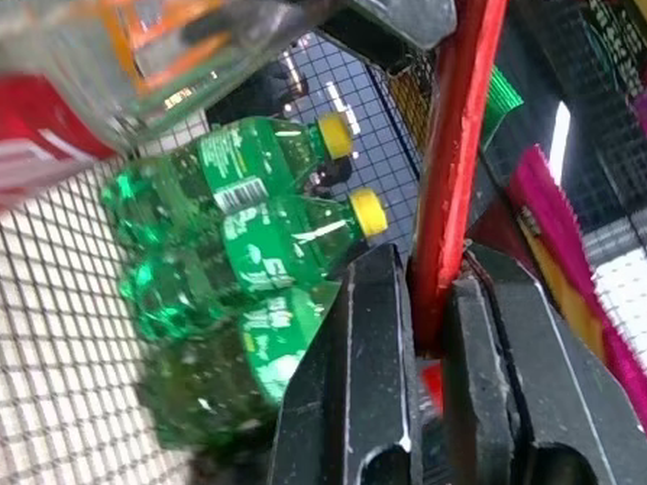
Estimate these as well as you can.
- Distance, pixel (559, 343) to pixel (404, 10) in cm?
- Somewhere around 5.0 centimetres.
- Estimate the distance from the camera to pixel (591, 319). Measure in cm.
- Looks like 21.8 centimetres.
- What distance separates pixel (54, 472) from the camera in cm?
- About 22.3 centimetres from the camera.
- Which of pixel (227, 278) and pixel (559, 343) is at the greater distance from the camera?
- It's pixel (227, 278).
- How much distance separates the camera from pixel (9, 327) in cm?
- The depth is 22.9 centimetres.
- Give me the range from the camera to pixel (404, 10). Measure in cm.
- I'd say 8.0 centimetres.
- In three-dimensional space, how far apart are pixel (117, 348) and pixel (9, 327) in cm?
- Just about 8.9 centimetres.
- Straight-line distance, pixel (54, 472) to pixel (591, 319) in cm?
- Roughly 21.3 centimetres.
